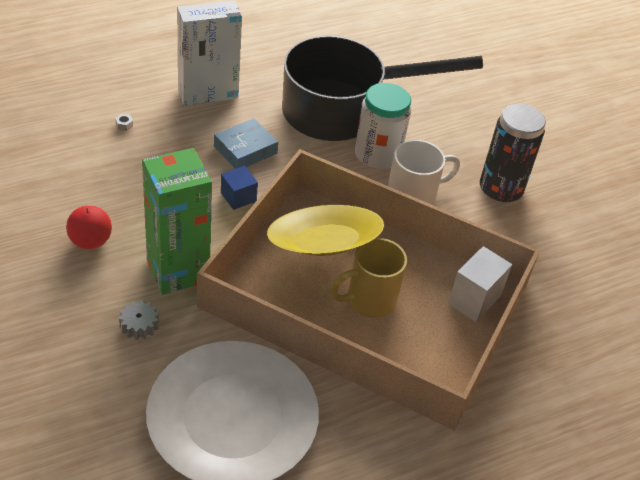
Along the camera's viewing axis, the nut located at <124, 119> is 1.67 m out.
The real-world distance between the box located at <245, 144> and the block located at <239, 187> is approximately 0.12 m.
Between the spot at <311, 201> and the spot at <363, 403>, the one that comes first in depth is the spot at <363, 403>.
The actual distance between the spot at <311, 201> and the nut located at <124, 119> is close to 0.35 m.
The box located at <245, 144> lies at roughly 1.62 m from the camera.
